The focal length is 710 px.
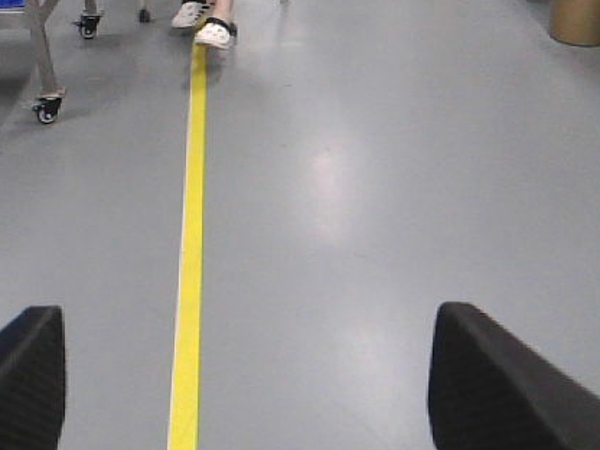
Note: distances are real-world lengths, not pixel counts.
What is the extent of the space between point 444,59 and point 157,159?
49.95 inches

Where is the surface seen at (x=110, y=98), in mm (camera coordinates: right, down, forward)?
(-688, -458, 2530)

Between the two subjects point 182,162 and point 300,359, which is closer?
point 300,359

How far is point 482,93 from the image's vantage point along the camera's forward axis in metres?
2.60

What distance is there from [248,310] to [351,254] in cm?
33.0

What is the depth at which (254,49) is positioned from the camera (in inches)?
113.80

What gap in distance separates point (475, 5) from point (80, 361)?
2553mm

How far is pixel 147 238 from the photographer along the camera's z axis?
187.8 centimetres

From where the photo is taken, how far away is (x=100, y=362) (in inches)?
60.42

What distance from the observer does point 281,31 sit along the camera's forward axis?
10.047 feet

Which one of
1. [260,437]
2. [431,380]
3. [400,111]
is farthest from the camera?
[400,111]

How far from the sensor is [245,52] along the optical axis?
9.439 feet

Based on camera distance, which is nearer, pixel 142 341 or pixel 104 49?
pixel 142 341

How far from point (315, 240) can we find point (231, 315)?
34.8 cm

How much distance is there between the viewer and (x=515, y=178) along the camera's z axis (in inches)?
84.55

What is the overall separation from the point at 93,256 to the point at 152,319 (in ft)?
0.97

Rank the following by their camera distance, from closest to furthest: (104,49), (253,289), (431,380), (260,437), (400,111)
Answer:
(431,380) → (260,437) → (253,289) → (400,111) → (104,49)

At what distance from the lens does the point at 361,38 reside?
2990mm

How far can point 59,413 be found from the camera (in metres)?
0.12

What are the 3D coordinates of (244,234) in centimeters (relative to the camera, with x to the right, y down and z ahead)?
(-14.8, 2.5, 190.2)

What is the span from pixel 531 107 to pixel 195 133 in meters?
1.16

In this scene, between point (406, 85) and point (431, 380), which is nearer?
point (431, 380)

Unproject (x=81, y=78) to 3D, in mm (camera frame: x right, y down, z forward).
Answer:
(-841, -564, 2673)
